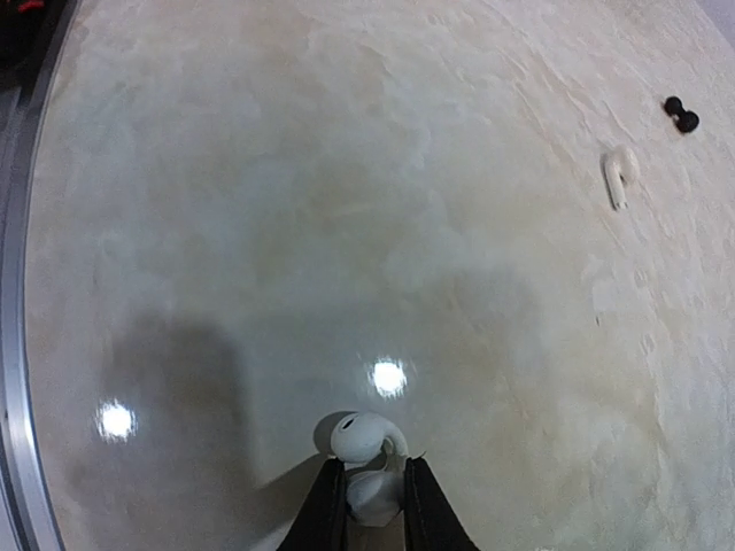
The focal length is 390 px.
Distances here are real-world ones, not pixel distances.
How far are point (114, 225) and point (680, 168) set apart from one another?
0.272m

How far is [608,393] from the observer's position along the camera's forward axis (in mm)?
121

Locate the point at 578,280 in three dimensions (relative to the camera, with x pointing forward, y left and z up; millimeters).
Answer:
(131, -77, -3)

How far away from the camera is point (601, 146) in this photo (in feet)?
0.514

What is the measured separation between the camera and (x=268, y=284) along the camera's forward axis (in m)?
0.108

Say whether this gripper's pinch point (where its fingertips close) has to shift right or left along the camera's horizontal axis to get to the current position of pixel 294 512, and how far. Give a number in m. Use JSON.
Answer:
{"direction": "left", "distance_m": 0.021}

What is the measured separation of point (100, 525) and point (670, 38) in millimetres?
480

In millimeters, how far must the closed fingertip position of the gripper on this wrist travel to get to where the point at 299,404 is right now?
28

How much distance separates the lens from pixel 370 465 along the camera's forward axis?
9.9 cm

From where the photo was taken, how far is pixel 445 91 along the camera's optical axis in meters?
0.144

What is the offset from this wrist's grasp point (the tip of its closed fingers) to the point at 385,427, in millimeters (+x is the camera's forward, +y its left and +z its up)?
(5, -3, 12)

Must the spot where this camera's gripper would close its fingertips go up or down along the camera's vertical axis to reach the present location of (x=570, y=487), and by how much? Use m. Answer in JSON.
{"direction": "down", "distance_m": 0.020}

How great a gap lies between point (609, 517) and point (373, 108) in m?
0.176

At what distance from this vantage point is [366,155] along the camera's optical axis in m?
0.127

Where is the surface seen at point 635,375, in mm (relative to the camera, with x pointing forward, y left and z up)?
(125, -104, -40)

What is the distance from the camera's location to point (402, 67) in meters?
0.143

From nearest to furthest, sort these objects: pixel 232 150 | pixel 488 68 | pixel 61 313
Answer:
pixel 61 313 < pixel 232 150 < pixel 488 68

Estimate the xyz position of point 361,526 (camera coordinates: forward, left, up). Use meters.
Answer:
(0.094, 0.002, -0.070)

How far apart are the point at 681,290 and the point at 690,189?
0.072m

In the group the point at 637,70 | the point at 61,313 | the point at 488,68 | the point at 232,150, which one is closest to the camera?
the point at 61,313

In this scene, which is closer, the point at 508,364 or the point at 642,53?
the point at 508,364

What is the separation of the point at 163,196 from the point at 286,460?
0.086 meters

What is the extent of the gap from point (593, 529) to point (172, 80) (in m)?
0.226

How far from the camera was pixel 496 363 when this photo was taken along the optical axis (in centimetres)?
11.5

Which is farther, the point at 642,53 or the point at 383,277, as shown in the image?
the point at 642,53

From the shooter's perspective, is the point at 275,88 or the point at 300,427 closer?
the point at 300,427

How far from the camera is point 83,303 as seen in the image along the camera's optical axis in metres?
0.095
